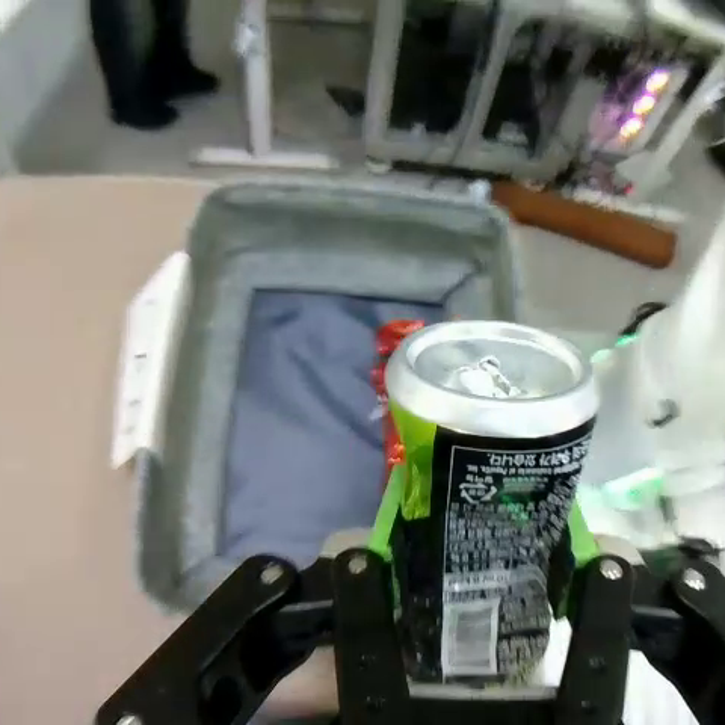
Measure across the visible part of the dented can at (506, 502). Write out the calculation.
Physical span ≈ 3.7 cm
Endpoints: (401, 502), (571, 502)
Span in the image = 571 - 401 = 170 px
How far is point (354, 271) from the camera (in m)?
0.429
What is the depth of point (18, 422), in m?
0.341
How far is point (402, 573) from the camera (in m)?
0.124
